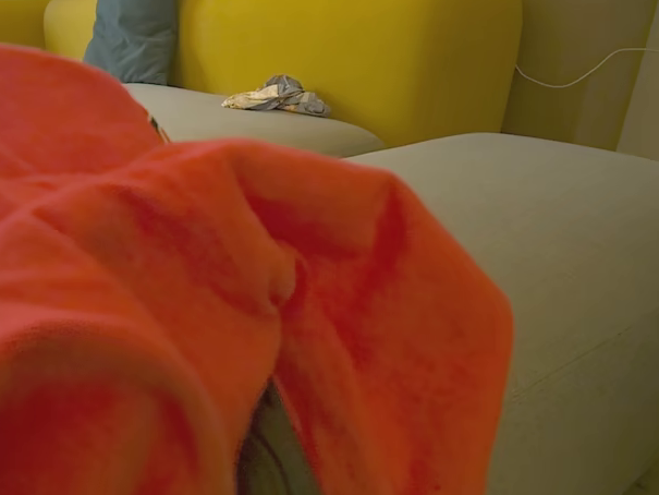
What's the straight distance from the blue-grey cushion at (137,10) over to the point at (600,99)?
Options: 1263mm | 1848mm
1263mm
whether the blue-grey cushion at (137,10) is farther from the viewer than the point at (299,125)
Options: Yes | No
Yes
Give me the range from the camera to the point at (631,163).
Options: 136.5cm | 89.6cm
89.6cm
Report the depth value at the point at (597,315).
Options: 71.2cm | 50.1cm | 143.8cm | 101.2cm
50.1cm
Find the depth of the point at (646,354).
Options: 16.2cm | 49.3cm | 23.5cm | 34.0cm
49.3cm
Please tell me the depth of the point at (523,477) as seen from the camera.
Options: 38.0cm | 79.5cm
38.0cm
